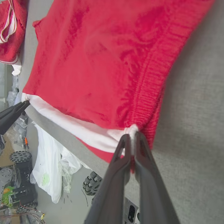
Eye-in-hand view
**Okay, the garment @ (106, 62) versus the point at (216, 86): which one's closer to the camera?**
point at (216, 86)

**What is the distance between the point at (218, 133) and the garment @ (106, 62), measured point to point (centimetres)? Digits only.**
10.7

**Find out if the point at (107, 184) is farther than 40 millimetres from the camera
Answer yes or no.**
yes

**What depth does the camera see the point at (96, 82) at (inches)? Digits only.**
6.2

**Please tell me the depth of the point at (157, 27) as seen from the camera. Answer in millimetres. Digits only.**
107

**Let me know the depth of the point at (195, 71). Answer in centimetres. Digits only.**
10.1

